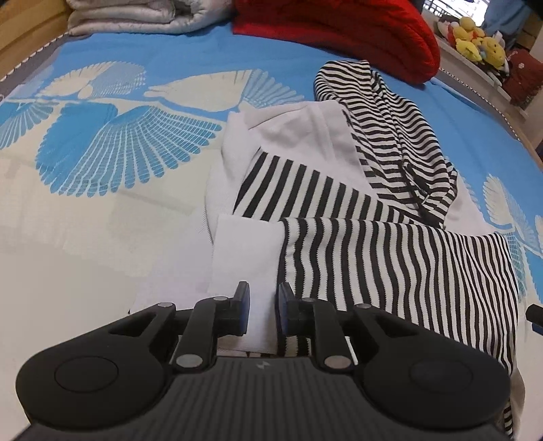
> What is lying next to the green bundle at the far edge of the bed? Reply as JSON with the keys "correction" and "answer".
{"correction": "The bundle at the far edge is red, not green.", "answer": "A pale grey or beige folded cloth lies to its left."}
> I need to know which of the point at (339, 30) and the point at (104, 100) is farther from the camera.
Ranking the point at (339, 30) and the point at (104, 100) by depth, the farther comes out as the point at (339, 30).
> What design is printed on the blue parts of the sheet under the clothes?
It has fan- or shell-like shapes with radiating lines and dotted edges.
> Distance of the point at (427, 56) from the lens?
The estimated depth of the point at (427, 56) from the camera is 437 mm.
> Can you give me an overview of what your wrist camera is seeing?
I'm looking down at a bed-like surface with some clothing spread out in the middle and my black gripper at the bottom of the view. Folded fabric is piled along the far edge, and a small yellow plush-like item sits near the top right corner.
